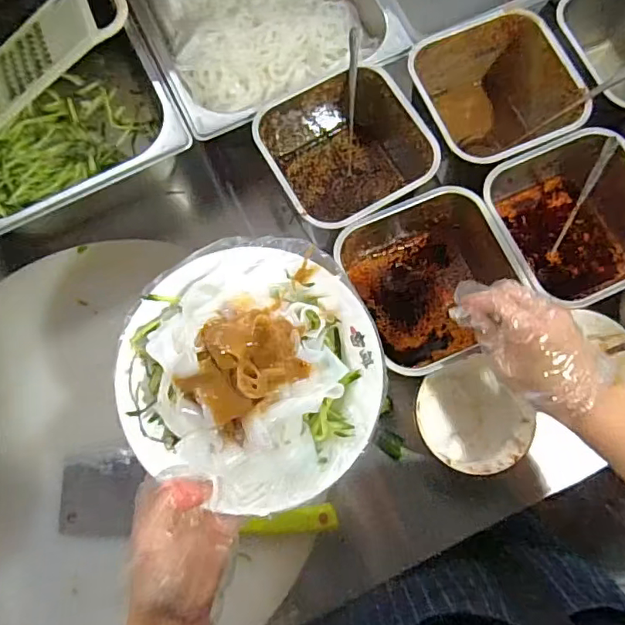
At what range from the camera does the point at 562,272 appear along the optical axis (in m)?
0.595

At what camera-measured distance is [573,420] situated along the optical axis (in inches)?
16.17

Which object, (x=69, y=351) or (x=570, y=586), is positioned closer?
(x=570, y=586)

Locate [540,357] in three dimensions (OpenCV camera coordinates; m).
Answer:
(0.169, 0.033, 0.399)

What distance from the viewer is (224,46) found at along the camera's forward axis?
24.05 inches

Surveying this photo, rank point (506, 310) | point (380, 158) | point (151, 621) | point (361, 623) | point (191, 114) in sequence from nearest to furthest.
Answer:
point (151, 621)
point (506, 310)
point (361, 623)
point (191, 114)
point (380, 158)

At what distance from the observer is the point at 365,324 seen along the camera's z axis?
1.349 ft

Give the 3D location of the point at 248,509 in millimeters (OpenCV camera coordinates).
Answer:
(-44, 135, 377)

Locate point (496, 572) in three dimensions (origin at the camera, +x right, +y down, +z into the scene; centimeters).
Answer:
(16.5, 23.2, 49.2)

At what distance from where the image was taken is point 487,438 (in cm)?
54.9

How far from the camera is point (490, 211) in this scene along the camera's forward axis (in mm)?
516

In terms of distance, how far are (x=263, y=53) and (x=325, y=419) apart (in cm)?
44.5

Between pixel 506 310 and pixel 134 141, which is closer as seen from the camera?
pixel 506 310

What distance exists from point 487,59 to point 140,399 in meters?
0.540

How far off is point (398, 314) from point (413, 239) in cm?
8.8

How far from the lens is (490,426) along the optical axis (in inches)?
21.73

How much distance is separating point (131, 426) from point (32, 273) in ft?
1.143

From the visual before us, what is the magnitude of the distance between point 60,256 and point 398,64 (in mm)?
449

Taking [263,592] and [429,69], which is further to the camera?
[429,69]

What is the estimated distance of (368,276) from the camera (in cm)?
59.5

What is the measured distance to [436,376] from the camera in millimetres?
566

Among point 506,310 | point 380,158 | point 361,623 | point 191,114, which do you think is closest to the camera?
point 506,310

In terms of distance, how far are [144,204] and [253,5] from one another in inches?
10.96
